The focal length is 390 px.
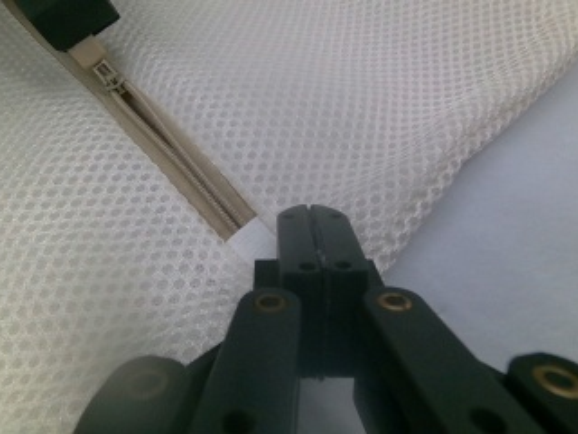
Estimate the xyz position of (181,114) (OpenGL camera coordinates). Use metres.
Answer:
(-0.032, 0.031, -0.117)

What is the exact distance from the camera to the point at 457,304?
4.24 inches

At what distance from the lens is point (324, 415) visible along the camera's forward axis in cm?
9.4

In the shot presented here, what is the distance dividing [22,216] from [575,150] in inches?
6.82

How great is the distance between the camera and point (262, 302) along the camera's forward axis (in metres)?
0.068

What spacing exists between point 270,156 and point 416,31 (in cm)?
9.4

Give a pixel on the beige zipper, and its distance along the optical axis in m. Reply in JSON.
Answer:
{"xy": [163, 150], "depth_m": 0.108}

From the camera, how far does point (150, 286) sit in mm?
86

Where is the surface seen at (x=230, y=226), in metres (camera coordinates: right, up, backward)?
(-0.014, -0.002, -0.095)

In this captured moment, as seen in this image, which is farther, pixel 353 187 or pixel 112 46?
pixel 112 46

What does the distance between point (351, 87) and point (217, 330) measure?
9.1 centimetres

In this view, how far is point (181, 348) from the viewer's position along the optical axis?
82mm

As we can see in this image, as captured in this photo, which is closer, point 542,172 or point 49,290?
point 49,290

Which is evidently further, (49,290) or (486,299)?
(486,299)

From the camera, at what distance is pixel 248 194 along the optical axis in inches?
3.96

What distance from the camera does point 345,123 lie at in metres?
0.119

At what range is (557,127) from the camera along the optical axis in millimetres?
146
